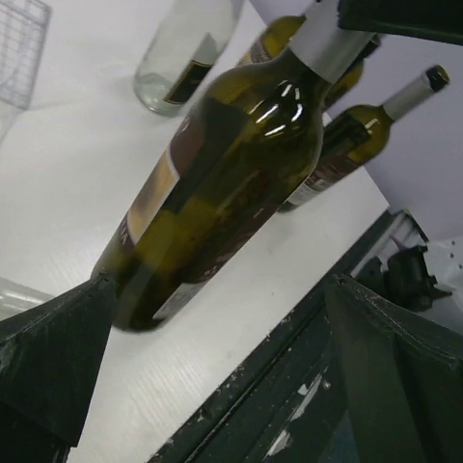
Which side of the wine bottle seen at column 279, row 33 is the inner side, facing the labelled bottle seen at column 193, row 36, in the image, right or left?
A) left
B) right
Answer:
A
If the wine bottle seen at column 279, row 33 drifted to the right in the image and the labelled bottle seen at column 193, row 36 didn't move, would the two get closer horizontally?
A) no
B) yes
Answer:
A
